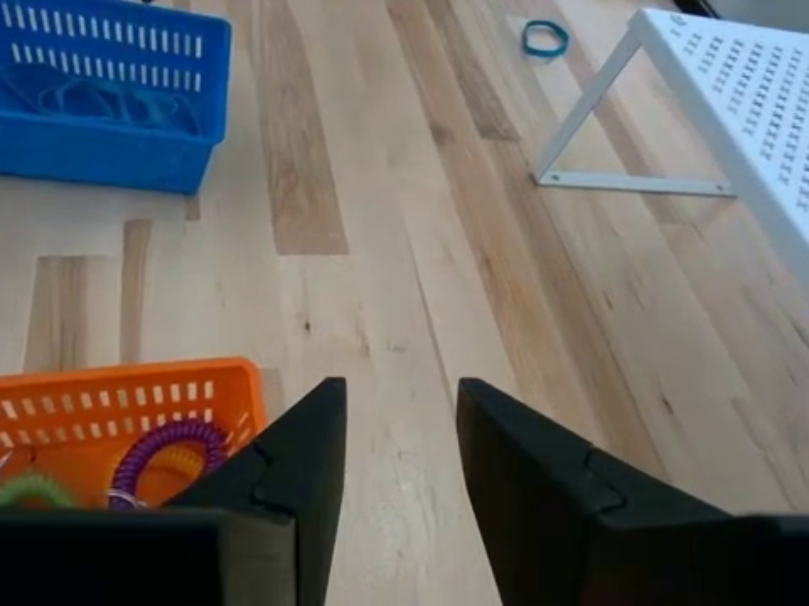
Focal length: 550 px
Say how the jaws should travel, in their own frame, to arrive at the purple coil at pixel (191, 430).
The fingertips will meet the purple coil at pixel (191, 430) after a gripper-frame move of 8.3 cm to the left, 8.3 cm down and 11.5 cm forward.

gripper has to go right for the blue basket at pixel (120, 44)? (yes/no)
no

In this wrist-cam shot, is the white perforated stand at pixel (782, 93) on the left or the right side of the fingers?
I'm going with right.

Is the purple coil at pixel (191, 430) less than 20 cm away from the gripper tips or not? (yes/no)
yes

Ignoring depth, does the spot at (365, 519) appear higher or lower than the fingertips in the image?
In the image, the spot at (365, 519) appears lower than the fingertips.

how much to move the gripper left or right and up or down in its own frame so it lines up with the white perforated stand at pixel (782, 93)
The gripper should go 22.9 cm to the right and 6.0 cm up.

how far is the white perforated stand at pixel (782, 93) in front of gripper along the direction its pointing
Something like 23.0 cm.

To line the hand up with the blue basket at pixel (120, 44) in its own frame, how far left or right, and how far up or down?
In the end effector's frame, pointing the fingers straight at the blue basket at pixel (120, 44) calls for a shift of 16.1 cm to the left and 9.0 cm up.

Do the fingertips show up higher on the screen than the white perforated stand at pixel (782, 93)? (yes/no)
No.

